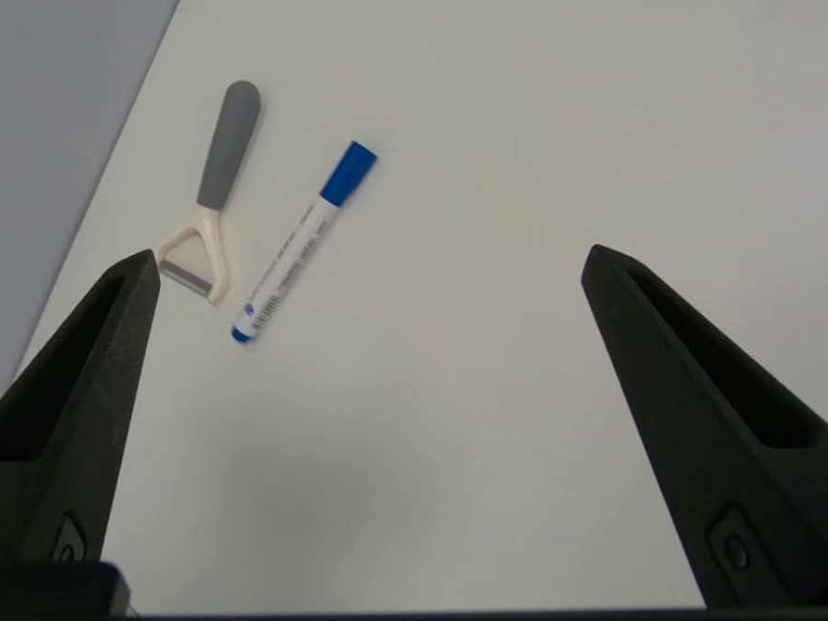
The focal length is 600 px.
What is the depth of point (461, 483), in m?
0.34
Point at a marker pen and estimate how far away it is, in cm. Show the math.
Location: (304, 239)
Edges: (238, 341), (366, 148)
Size in pixels = sqrt((366 - 238)^2 + (341 - 148)^2) = 232 px
Real size: about 14.7 cm
Distance = focal length * real size / size in pixels = 600 * 14.7 / 232 = 38.0 cm
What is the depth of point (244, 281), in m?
0.41
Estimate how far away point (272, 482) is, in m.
0.39
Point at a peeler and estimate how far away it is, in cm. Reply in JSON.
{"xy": [213, 198], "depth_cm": 40.4}
